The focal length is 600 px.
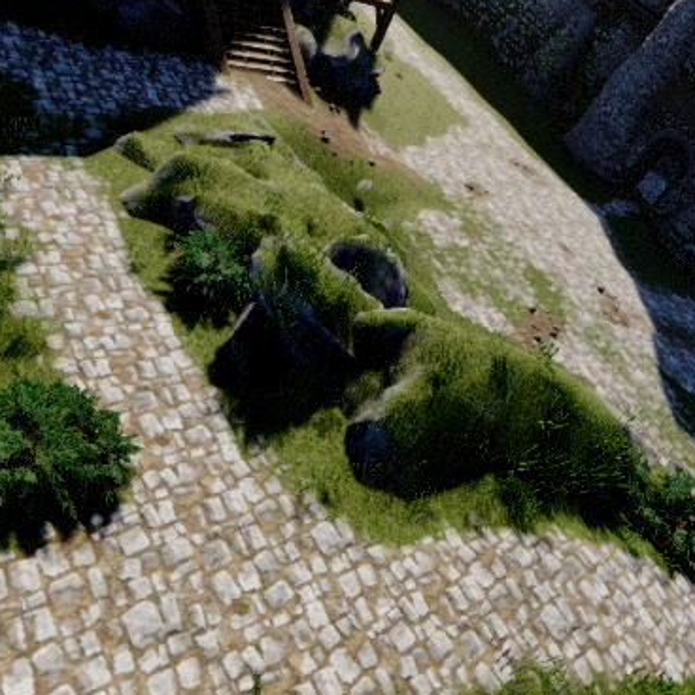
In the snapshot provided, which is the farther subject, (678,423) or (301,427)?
(678,423)

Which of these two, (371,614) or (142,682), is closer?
(142,682)

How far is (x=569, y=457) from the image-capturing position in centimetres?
1230

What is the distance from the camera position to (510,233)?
953 inches

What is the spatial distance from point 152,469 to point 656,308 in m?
23.3

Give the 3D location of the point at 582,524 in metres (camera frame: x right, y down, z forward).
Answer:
(4.58, 3.39, 11.67)

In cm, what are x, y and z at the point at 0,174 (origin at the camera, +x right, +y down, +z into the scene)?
(-698, -354, 1252)

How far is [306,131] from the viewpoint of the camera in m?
19.8

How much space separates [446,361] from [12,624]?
7.62m

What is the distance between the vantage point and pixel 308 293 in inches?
435

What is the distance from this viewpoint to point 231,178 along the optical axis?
14000mm

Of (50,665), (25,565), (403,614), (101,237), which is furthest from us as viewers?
(101,237)

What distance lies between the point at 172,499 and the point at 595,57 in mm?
38637

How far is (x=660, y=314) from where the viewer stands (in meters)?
25.2

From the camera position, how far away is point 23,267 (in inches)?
434

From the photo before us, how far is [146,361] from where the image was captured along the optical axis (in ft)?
34.6

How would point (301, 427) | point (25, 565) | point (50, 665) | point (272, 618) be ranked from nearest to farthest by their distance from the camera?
point (50, 665) < point (25, 565) < point (272, 618) < point (301, 427)

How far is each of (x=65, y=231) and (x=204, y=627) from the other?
7.97m

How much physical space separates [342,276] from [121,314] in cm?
412

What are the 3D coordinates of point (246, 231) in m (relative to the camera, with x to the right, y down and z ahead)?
(-2.20, -2.60, 13.39)

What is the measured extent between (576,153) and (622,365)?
58.7 feet

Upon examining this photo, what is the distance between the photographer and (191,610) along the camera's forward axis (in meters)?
8.06
